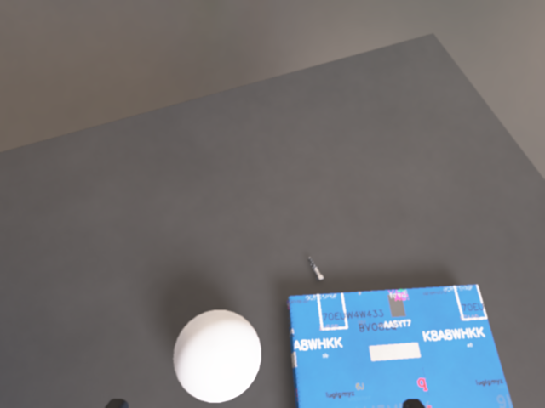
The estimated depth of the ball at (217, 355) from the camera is 0.275 m.
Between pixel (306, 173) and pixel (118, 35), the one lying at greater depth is pixel (118, 35).
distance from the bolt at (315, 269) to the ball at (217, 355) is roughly 0.128 m
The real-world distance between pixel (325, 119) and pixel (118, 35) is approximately 1.348 m.
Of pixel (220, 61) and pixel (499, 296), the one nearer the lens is pixel (499, 296).
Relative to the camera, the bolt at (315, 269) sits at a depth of 0.367 m.
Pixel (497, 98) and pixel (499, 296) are 1.356 m apart.
